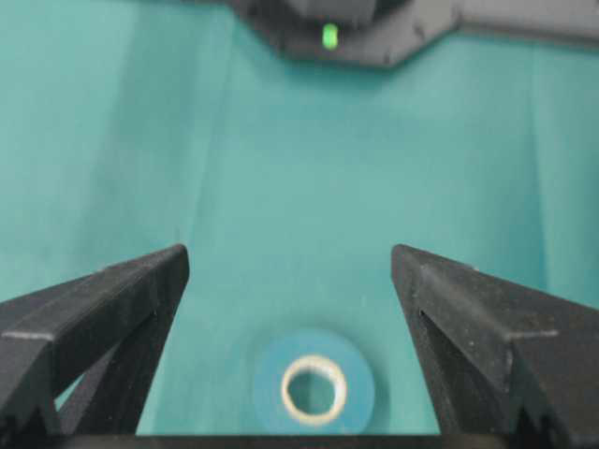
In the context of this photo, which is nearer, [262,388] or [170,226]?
[262,388]

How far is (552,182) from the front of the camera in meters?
0.437

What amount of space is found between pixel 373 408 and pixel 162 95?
10.20 inches

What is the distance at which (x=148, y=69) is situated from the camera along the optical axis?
1.460ft

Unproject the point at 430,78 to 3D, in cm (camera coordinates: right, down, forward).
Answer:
(10.4, -11.8, 46.5)

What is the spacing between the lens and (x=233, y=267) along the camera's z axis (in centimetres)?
39.1

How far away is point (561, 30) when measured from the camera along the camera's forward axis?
1.591 ft

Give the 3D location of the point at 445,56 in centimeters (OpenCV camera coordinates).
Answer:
(11.8, -13.7, 47.5)

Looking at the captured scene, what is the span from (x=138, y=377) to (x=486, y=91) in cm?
40.8

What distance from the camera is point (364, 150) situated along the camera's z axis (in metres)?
0.434

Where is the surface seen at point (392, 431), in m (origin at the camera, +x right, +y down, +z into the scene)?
(0.058, 0.119, 0.361)

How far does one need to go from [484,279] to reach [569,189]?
362mm

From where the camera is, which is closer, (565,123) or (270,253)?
(270,253)

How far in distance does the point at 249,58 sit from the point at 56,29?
0.145 meters

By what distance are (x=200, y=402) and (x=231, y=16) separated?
29.2 centimetres

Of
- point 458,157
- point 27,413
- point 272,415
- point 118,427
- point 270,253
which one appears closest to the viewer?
point 27,413

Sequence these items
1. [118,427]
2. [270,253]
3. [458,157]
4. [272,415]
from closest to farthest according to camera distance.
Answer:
[118,427] → [272,415] → [270,253] → [458,157]

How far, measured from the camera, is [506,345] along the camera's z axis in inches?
3.42

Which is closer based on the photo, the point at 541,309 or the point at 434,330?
the point at 541,309

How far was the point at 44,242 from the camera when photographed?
1.266 feet

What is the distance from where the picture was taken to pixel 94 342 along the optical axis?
10.1cm

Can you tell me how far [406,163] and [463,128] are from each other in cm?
5.5

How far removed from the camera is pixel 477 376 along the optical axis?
0.121 metres
